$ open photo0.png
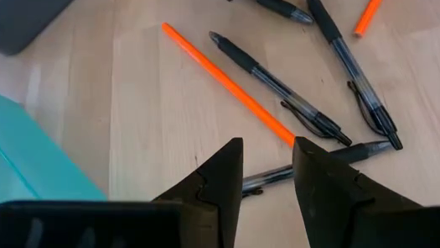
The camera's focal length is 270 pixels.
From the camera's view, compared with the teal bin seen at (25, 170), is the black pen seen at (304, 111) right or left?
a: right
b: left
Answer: a: right
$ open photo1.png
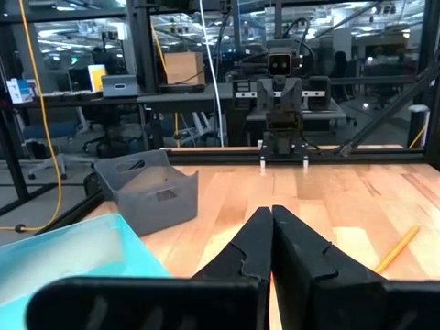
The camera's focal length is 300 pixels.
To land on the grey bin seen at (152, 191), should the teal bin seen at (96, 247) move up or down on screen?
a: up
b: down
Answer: a: up
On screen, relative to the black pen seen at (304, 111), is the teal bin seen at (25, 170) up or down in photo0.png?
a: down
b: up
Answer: a: down
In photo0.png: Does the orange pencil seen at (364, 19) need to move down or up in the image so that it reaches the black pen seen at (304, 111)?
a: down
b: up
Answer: a: down
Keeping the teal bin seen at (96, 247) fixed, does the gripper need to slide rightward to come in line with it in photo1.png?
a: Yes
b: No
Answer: b: No
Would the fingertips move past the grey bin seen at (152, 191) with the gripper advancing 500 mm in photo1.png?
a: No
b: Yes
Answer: b: Yes
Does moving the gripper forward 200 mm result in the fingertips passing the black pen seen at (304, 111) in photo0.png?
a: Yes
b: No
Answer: a: Yes
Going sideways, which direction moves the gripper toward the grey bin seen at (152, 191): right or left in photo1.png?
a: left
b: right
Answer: a: left
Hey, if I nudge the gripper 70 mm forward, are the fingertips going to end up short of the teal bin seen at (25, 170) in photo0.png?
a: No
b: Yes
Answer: a: No
